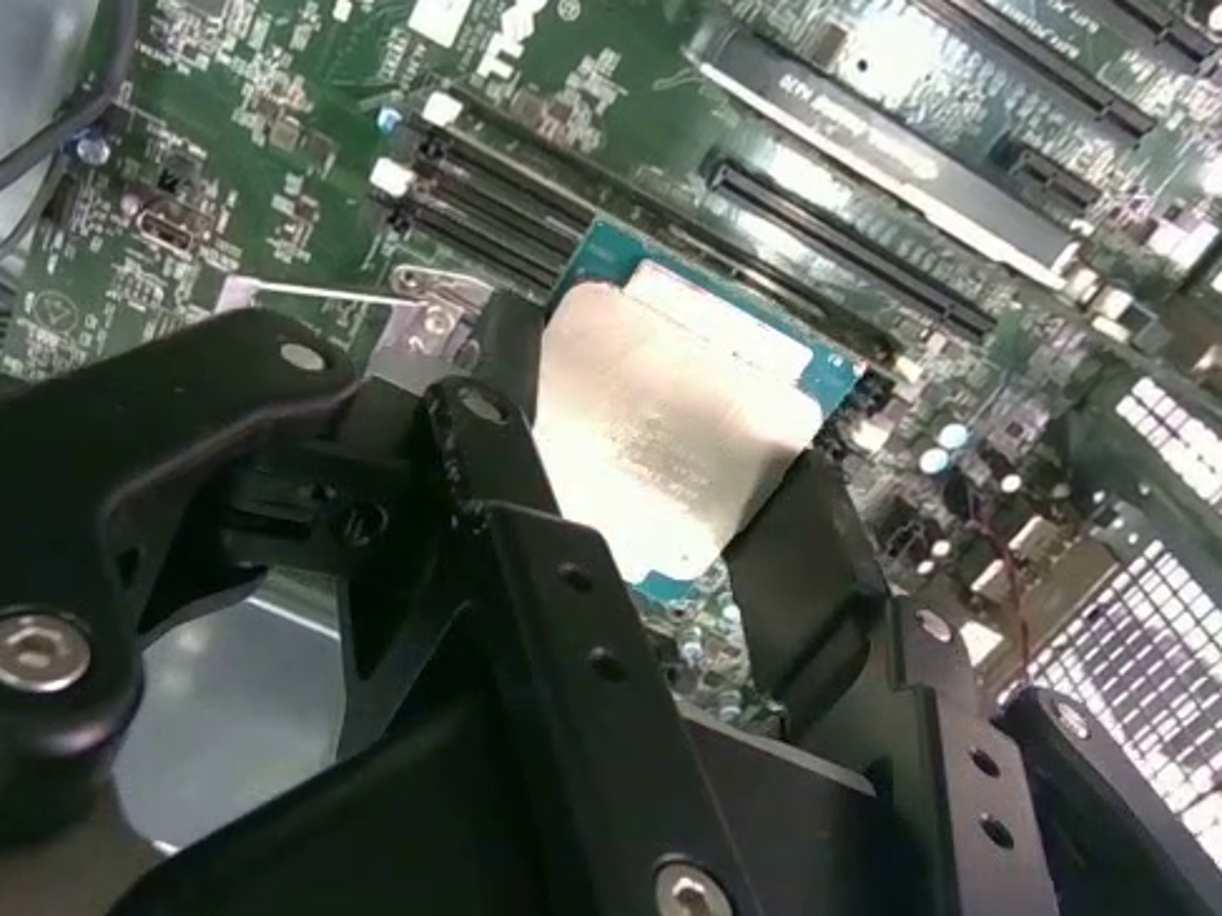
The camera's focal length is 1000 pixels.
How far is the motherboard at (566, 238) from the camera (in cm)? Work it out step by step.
True span ≈ 32.3 cm
Edges: (38, 238), (1213, 238)
Span in the image = 1213 - 38 = 1175 px
Distance from the camera = focal length × true span / span in the image = 1000 × 32.3 / 1175 = 27.5 cm
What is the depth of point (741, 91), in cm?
18.9
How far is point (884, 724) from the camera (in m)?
0.102
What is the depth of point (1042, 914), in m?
0.078
